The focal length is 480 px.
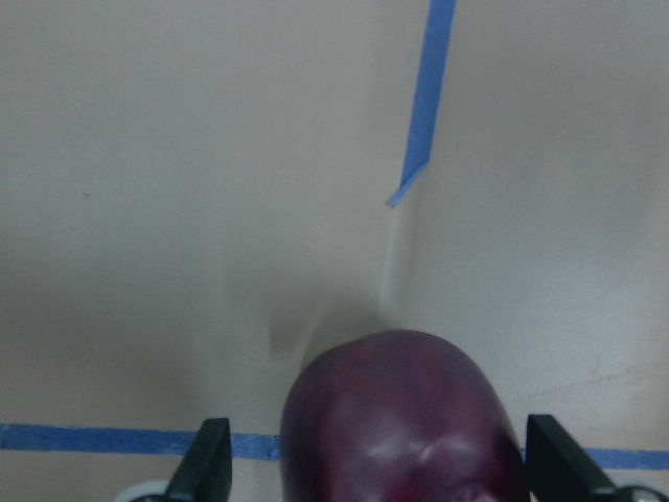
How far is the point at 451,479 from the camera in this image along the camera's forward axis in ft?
0.432

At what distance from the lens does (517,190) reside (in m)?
0.195

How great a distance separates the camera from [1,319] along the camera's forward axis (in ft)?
0.553

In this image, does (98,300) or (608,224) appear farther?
(608,224)

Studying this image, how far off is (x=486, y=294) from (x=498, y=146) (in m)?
0.059

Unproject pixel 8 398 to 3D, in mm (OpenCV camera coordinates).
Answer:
(-118, 52, 173)

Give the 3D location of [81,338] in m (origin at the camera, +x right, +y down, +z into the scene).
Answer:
(-0.092, 0.031, 0.174)

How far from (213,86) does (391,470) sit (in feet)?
0.446

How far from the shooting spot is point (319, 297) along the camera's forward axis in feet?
0.615

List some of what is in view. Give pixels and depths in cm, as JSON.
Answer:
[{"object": "dark purple-maroon apple", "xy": [402, 419], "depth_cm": 13.9}, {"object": "brown-papered table", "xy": [157, 210], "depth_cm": 17.2}]

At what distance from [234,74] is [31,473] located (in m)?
0.164

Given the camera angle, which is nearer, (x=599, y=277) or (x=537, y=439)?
(x=537, y=439)

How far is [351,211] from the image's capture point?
0.606 ft

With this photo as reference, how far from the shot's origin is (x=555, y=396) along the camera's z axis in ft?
0.698

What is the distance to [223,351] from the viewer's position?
0.604 ft

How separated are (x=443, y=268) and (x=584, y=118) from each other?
0.083m

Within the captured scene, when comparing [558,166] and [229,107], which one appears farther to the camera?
[558,166]

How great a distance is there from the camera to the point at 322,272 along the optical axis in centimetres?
18.6
